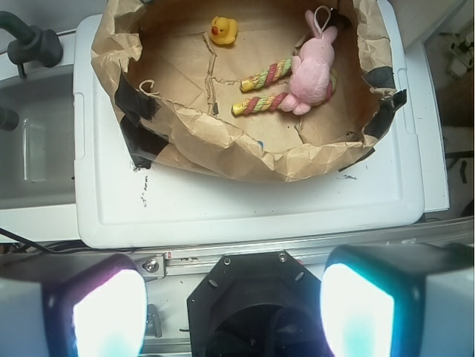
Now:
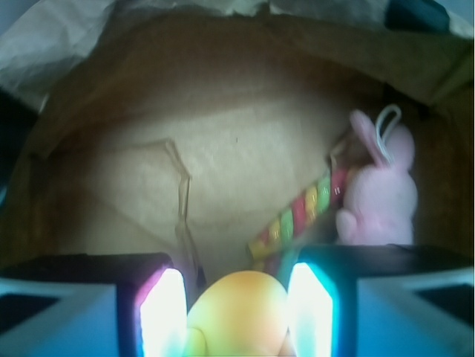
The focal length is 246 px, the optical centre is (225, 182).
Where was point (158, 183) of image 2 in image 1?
[198, 56]
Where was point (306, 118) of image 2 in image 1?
[284, 30]
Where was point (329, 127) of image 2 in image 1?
[296, 36]
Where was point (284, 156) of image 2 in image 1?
[269, 49]
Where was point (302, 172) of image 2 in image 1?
[278, 57]
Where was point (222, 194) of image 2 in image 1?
[232, 65]
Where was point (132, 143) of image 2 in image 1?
[187, 34]
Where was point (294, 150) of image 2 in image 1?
[275, 46]
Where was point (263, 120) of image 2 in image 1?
[260, 29]
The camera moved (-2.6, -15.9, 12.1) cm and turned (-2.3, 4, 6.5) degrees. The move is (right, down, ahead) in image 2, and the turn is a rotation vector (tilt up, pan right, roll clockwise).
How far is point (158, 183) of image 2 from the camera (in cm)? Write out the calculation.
In image 1: (198, 56)
Lens distortion: small
Corrected for the turn = (198, 56) rotated by (2.3, -4, -6.5) degrees = (164, 47)
Shift in y = 47 − 183 = -136 px
Pixels from centre = 47 − 182 = -135 px
Depth = (focal length × move down − pixels from centre × move ahead) ÷ shift = (246 × (-15.9) − (-135) × 12.1) ÷ (-136) = (-3911.4 − (-1633.5)) ÷ (-136) = -2277.9 ÷ (-136) = 16.7 cm
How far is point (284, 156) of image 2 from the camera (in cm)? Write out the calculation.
In image 1: (269, 49)
Lens distortion: small
Corrected for the turn = (269, 49) rotated by (2.3, -4, -6.5) degrees = (236, 34)
Shift in y = 34 − 156 = -122 px
Pixels from centre = 34 − 182 = -148 px
Depth = (focal length × move down − pixels from centre × move ahead) ÷ shift = (246 × (-15.9) − (-148) × 12.1) ÷ (-122) = (-3911.4 − (-1790.8)) ÷ (-122) = -2120.6 ÷ (-122) = 17.4 cm
